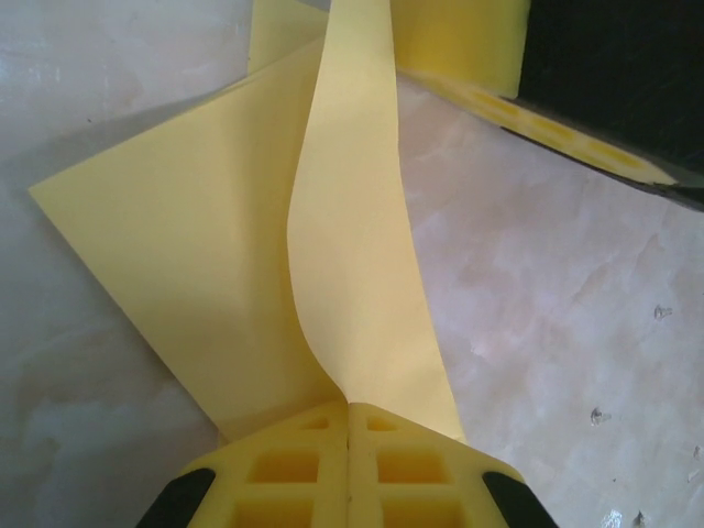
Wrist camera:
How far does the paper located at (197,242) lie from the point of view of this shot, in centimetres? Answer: 7.8 cm
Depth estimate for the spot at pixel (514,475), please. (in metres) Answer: 0.064 m
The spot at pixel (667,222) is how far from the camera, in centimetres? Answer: 16.7 cm
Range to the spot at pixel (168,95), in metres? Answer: 0.077 m
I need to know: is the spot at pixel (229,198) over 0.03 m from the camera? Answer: yes
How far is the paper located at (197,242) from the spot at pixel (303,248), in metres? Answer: 0.020 m
